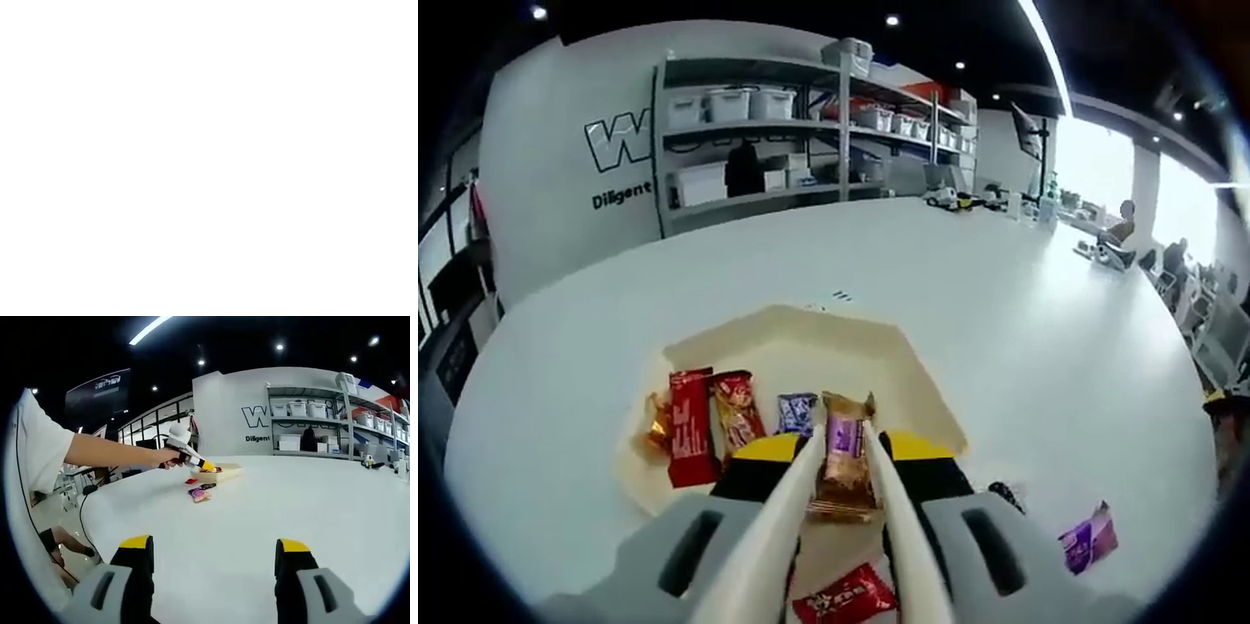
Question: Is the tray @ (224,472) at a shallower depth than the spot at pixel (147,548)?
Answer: no

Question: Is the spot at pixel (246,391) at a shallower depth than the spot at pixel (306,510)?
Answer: no

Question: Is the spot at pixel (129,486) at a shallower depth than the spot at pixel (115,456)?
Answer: no

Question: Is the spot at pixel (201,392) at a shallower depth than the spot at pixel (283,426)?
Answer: no

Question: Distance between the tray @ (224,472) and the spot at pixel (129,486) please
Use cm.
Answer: 39.5 centimetres

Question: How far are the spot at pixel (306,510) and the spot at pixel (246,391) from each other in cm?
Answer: 282.7 centimetres

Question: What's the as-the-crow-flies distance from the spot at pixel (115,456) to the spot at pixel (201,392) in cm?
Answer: 293.3 centimetres

